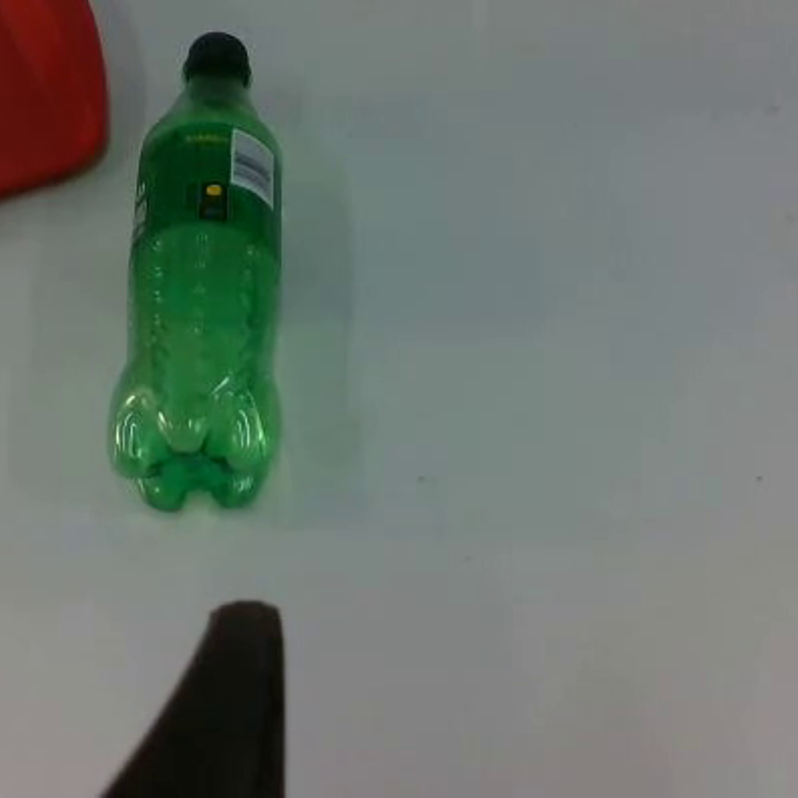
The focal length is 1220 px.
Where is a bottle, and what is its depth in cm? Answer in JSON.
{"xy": [195, 401], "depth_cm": 42.6}
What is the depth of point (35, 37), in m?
0.62
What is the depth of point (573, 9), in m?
0.65
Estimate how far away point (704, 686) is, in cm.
41.2
